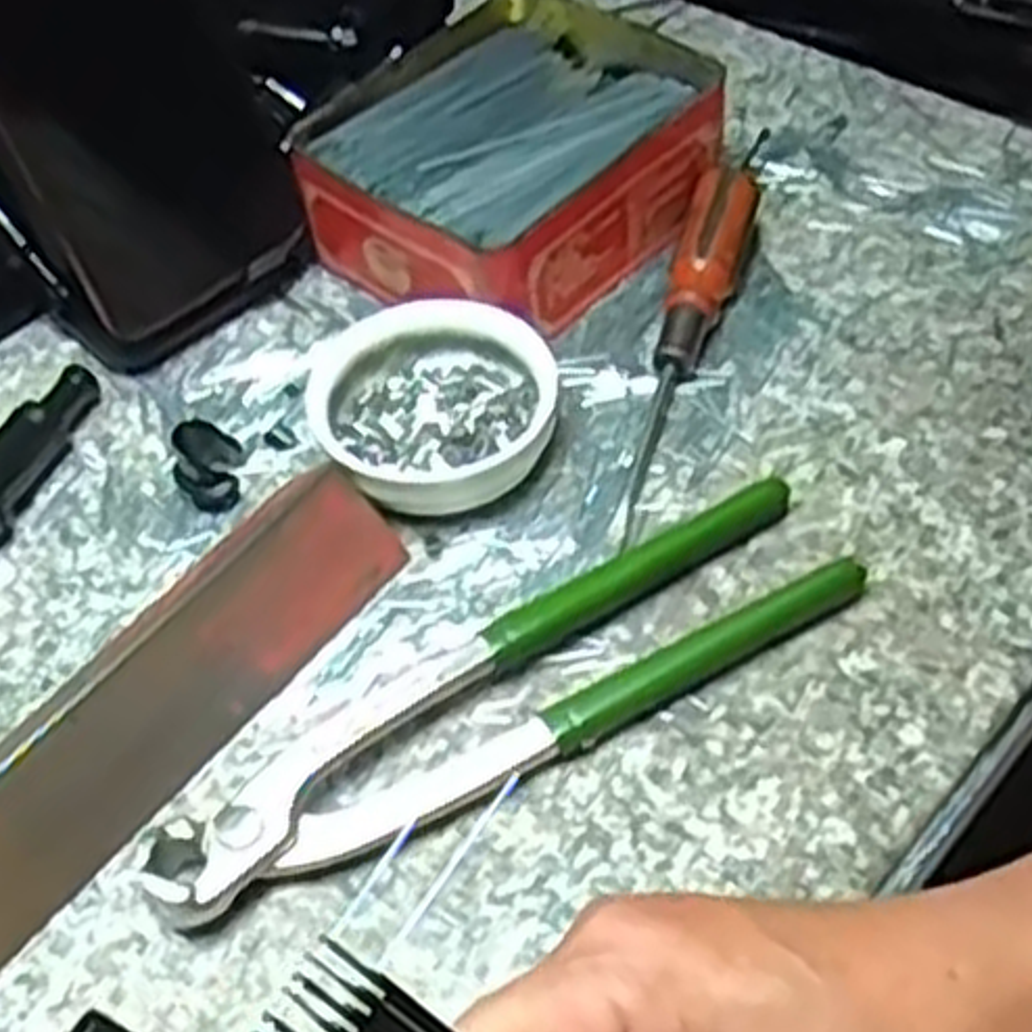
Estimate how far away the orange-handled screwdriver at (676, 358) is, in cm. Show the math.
Edges: (751, 169), (618, 546)
Real size parallel to the image plane ≈ 12.4 cm
Size in pixels = √((751 - 618)² + (546 - 169)²) = 400 px
Focal length ≈ 1490 px
Depth = focal length · real size / size in pixels = 1490 · 12.4 / 400 = 46.2 cm
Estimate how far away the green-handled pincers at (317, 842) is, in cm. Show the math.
Edges: (174, 930), (844, 558)
Real size parallel to the image plane ≈ 20.0 cm
Size in pixels = √((844 - 174)² + (930 - 558)²) = 766 px
Depth = focal length · real size / size in pixels = 1490 · 20.0 / 766 = 38.9 cm
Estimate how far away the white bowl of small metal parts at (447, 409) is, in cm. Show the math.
Edges: (305, 409), (559, 409)
Real size parallel to the image plane ≈ 7.6 cm
Size in pixels = 559 - 305 = 254 px
Depth = focal length · real size / size in pixels = 1490 · 7.6 / 254 = 44.6 cm
